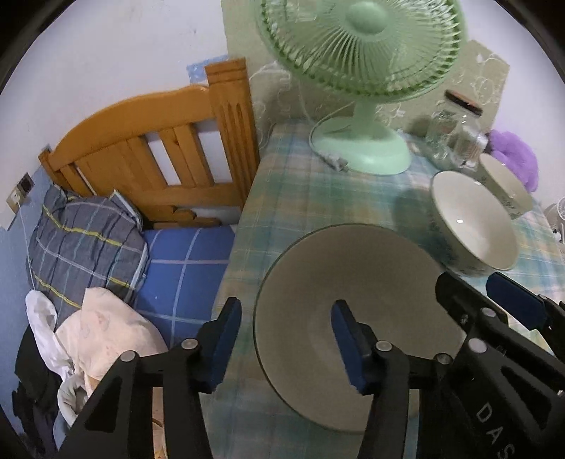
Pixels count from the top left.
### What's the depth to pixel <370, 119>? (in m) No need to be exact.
0.27 m

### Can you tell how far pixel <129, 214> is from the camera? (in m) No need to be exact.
0.58 m

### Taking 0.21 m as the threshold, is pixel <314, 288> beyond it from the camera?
Nope

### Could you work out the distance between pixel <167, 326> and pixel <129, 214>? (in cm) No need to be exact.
40 cm

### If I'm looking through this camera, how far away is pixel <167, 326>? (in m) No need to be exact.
0.45 m

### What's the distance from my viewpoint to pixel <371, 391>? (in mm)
62 mm

